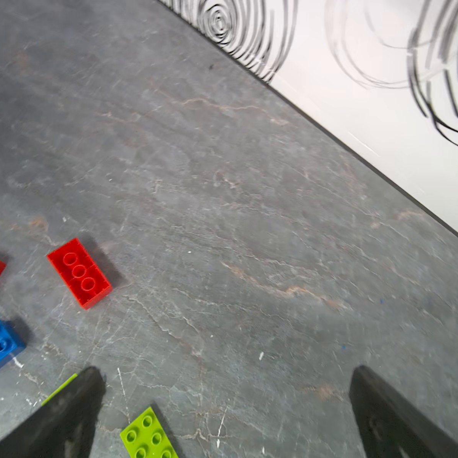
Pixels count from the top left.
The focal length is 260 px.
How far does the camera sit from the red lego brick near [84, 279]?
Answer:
10.3 inches
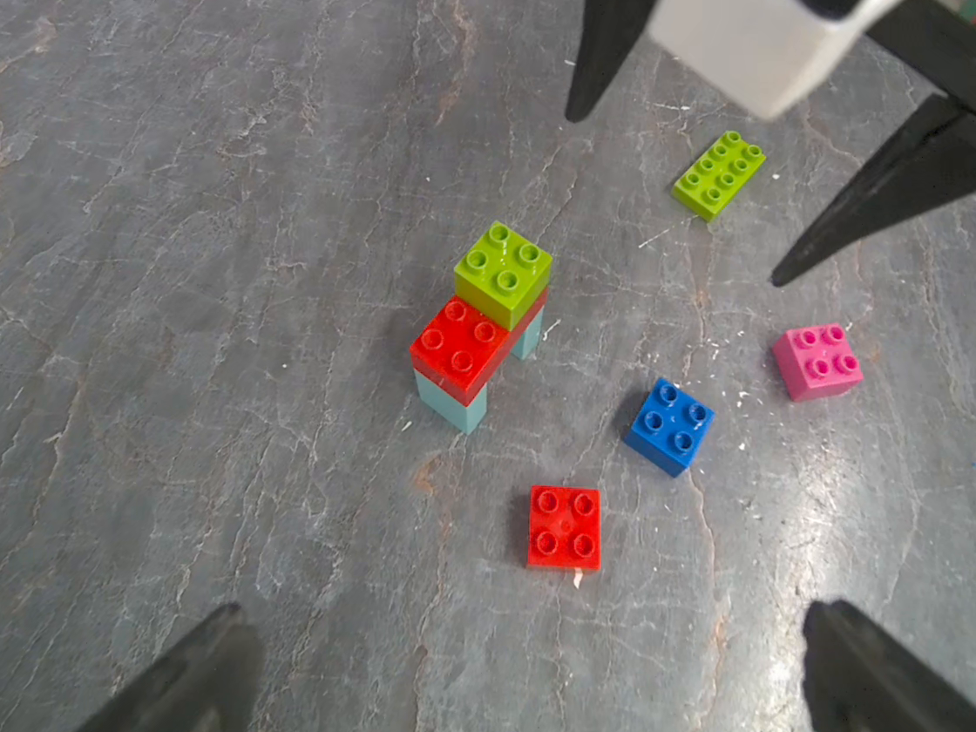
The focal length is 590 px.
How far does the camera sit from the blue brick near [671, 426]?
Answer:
11.2 inches
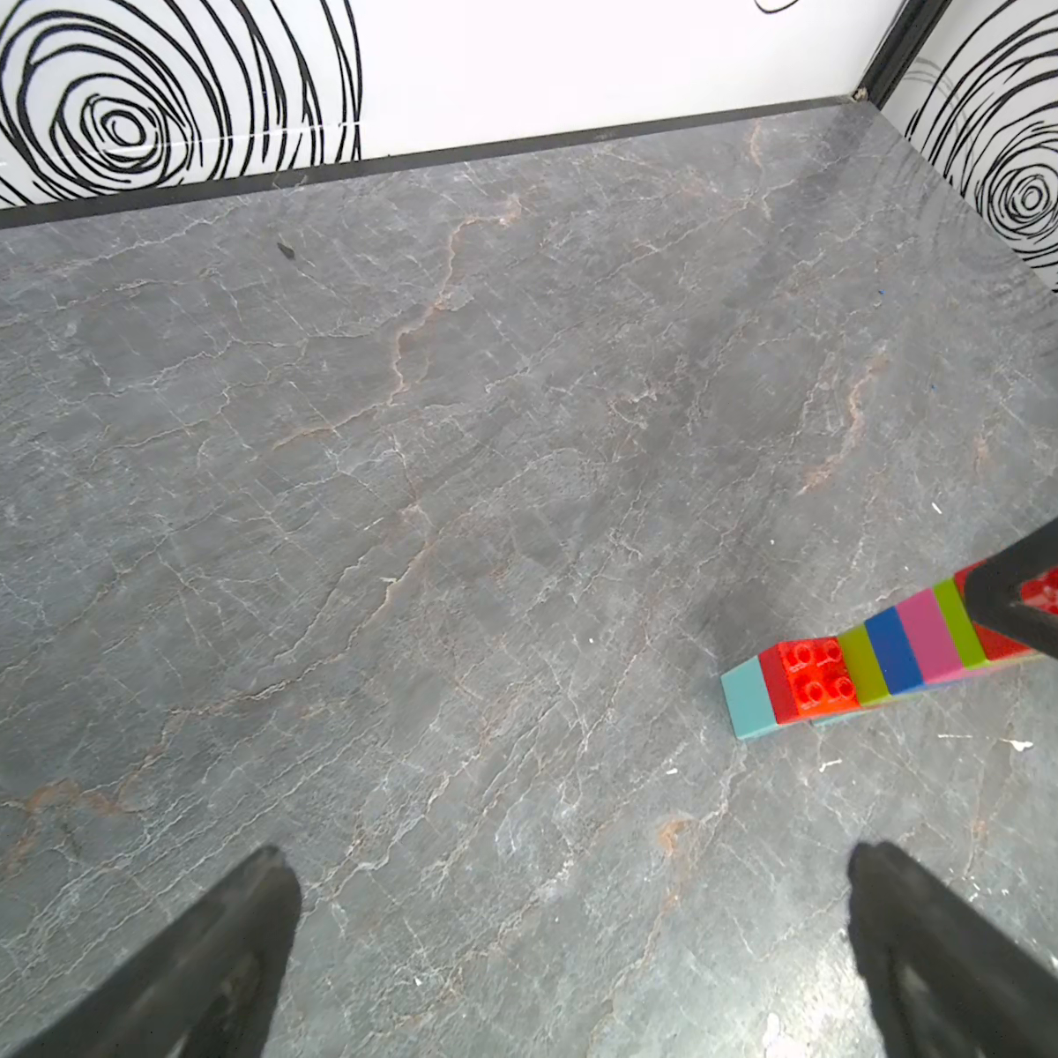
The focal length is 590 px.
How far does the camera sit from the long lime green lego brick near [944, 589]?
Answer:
8.8 inches
